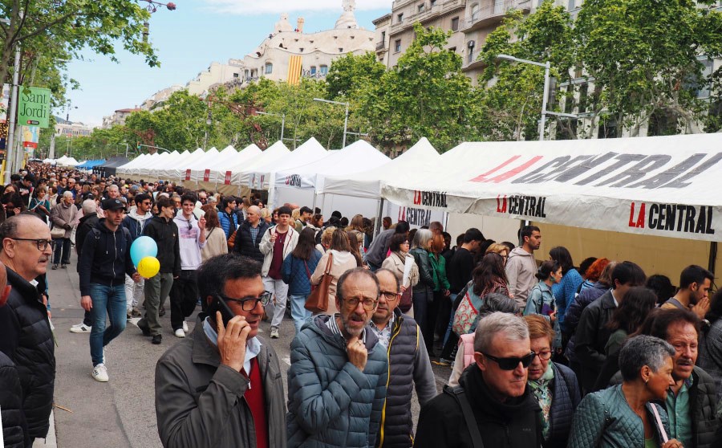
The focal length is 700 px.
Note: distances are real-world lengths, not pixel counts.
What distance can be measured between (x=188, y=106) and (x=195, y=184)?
42419 mm

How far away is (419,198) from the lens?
10984 mm

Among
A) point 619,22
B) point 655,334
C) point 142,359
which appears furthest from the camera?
point 619,22

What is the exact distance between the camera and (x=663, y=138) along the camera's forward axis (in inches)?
372

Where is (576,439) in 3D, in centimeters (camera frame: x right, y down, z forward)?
(101, 101, 327)

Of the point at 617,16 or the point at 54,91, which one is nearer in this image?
the point at 617,16

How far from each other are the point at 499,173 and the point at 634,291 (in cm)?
583

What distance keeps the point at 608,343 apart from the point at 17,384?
12.5 feet

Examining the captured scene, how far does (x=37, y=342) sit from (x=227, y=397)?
6.03 ft

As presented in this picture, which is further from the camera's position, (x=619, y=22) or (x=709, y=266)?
(x=619, y=22)

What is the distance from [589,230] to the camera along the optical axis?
12.1 meters

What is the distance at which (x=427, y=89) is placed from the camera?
35.4 metres

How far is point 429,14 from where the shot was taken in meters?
63.5

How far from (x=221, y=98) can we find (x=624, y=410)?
73.3 m

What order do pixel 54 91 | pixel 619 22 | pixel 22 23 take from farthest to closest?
pixel 54 91 > pixel 619 22 > pixel 22 23

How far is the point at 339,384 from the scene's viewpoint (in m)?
3.04

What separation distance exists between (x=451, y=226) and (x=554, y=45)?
20178 millimetres

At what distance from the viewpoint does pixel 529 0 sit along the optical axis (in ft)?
163

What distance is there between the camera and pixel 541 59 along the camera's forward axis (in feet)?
109

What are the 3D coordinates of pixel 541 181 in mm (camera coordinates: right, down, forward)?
(2392, -570, 9250)

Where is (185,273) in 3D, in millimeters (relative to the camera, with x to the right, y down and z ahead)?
(-2528, 712, 10047)

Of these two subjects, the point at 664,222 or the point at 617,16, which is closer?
the point at 664,222

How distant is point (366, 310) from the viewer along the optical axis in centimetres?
336
